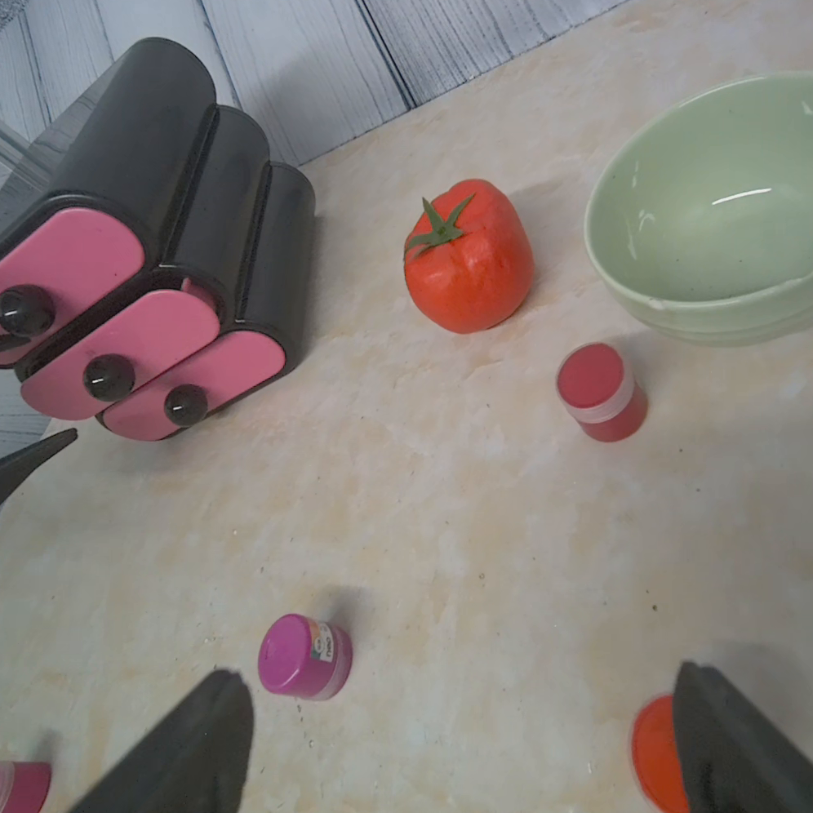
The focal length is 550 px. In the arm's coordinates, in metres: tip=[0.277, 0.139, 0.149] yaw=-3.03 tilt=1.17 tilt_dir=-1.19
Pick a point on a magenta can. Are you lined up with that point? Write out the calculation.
Magenta can: at (305, 659)
Going straight down, the gripper lands at: (649, 731)
Offset right in the picture ≈ -0.151 m
Offset up in the picture ≈ 0.030 m
Picture right, in the arm's axes = (cos(yaw), sin(yaw)) = (cos(-3.03), sin(-3.03)) = (-0.994, -0.111)
Picture up, in the arm's axes = (-sin(yaw), cos(yaw)) = (0.111, -0.994)
Move = offset right · picture right + offset up · picture up = -0.151 · (-0.994, -0.111) + 0.030 · (0.111, -0.994) = (0.153, -0.013) m
Goal = tip + move = (0.277, 0.139) + (0.153, -0.013) = (0.430, 0.126) m
Length of the move = √(0.153² + (-0.013)²) = 0.154 m
Lined up (within 0.02 m)? 0.154 ≥ 0.02, so no
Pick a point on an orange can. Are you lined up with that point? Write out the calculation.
Orange can: at (653, 761)
Going straight down, the gripper lands at: (649, 731)
Offset right in the picture ≈ 0.000 m
Offset up in the picture ≈ -0.007 m
Picture right, in the arm's axes = (cos(yaw), sin(yaw)) = (cos(-3.03), sin(-3.03)) = (-0.994, -0.111)
Picture up, in the arm's axes = (-sin(yaw), cos(yaw)) = (0.111, -0.994)
Move = offset right · picture right + offset up · picture up = 0.000 · (-0.994, -0.111) + (-0.007) · (0.111, -0.994) = (-0.001, 0.007) m
Goal = tip + move = (0.277, 0.139) + (-0.001, 0.007) = (0.276, 0.146) m
Length of the move = √((-0.001)² + 0.007²) = 0.007 m
Lined up (within 0.02 m)? 0.007 < 0.02, so yes
